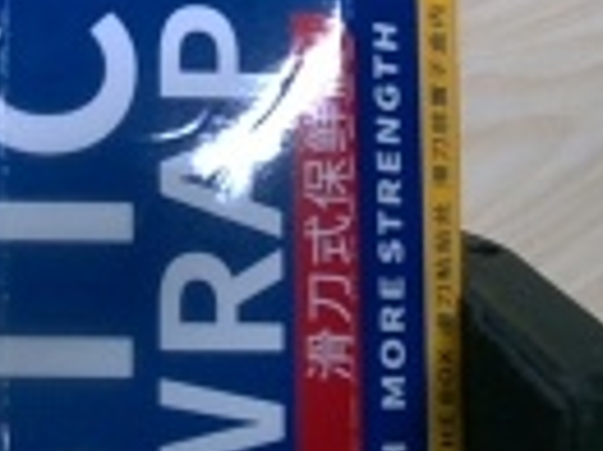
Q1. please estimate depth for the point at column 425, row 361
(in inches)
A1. Roughly 3.5 inches.

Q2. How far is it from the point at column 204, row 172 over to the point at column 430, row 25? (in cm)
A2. Roughly 2.5 centimetres.

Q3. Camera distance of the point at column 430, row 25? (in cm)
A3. Roughly 9.4 centimetres.

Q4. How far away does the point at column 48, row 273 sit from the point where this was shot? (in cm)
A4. Roughly 8.1 centimetres.

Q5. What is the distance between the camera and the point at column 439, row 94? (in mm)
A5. Roughly 93 millimetres.

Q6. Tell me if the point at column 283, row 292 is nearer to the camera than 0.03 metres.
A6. No.

